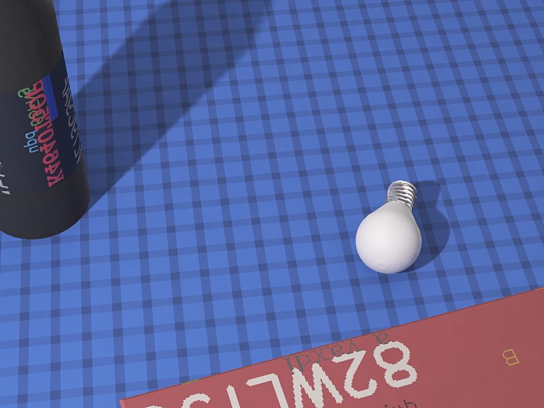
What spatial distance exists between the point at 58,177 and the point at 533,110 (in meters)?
0.302

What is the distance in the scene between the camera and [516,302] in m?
0.220

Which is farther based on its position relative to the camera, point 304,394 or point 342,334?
point 342,334

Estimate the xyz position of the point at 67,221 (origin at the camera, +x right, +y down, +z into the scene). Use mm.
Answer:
(-116, 10, 558)

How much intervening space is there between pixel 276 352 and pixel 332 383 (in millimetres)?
311

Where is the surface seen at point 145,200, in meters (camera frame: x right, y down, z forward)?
(-0.074, -0.002, 0.577)

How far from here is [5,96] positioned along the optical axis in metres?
0.470

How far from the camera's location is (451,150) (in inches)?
23.87

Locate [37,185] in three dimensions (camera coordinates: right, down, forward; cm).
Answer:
(-12.4, -1.0, 52.4)

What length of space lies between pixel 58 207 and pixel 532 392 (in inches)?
15.02

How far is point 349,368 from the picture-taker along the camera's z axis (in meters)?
0.209

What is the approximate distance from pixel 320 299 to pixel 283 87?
16.4 centimetres

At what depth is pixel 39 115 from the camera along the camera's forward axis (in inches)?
19.25

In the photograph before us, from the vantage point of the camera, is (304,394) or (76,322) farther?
(76,322)

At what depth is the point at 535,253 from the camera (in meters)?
0.558

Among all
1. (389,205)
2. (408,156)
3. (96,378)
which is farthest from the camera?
(408,156)

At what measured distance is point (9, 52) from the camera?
0.452m

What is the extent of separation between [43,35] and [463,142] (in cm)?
27.4

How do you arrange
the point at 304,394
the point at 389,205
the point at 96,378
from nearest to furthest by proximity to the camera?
1. the point at 304,394
2. the point at 96,378
3. the point at 389,205

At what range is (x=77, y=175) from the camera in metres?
0.546

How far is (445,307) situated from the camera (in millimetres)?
535

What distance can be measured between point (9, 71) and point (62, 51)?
0.039 metres

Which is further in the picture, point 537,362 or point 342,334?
point 342,334
